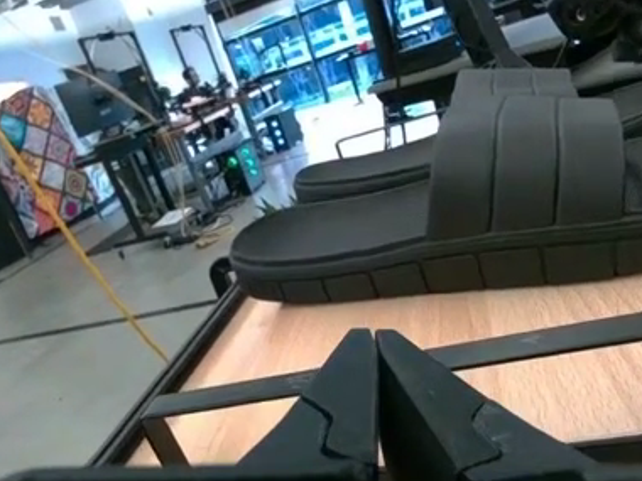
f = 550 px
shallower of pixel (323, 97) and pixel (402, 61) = pixel (402, 61)
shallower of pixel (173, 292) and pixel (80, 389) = pixel (80, 389)
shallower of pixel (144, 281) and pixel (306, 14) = pixel (144, 281)
